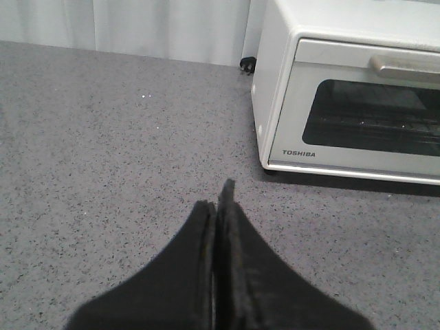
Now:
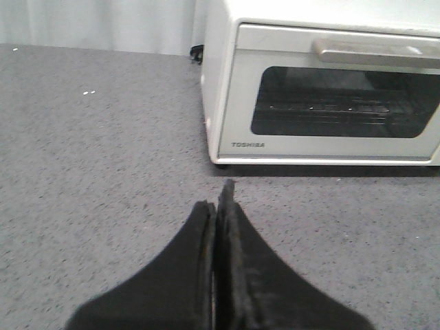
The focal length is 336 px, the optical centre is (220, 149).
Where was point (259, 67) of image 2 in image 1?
[315, 80]
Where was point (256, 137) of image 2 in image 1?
[307, 147]
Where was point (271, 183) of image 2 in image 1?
[319, 193]
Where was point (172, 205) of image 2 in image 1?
hidden
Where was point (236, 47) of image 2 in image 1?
[295, 59]
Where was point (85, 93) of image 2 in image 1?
[143, 96]
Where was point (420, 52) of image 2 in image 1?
out of view
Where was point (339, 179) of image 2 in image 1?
[389, 195]
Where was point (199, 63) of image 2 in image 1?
[248, 74]
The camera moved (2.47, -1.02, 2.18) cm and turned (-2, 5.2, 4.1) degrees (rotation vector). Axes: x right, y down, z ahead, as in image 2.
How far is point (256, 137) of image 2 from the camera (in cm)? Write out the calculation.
In image 1: (307, 147)
Lens distortion: small
Corrected for the turn = (307, 147) rotated by (2, -5.2, -4.1) degrees = (274, 130)
Parallax in x = 274 - 256 = 18 px
Pixels from centre = 274 - 220 = 54 px
Depth = (focal length * move right - pixels from centre * move ahead) / parallax = (336 * 2.47 - 54 * 2.18) / 18 = (829.92 - 117.72) / 18 = 712.2 / 18 = 39.6 cm
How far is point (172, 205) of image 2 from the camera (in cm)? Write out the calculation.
In image 1: hidden, so can't triangulate
Estimated depth ≈ 38.9 cm
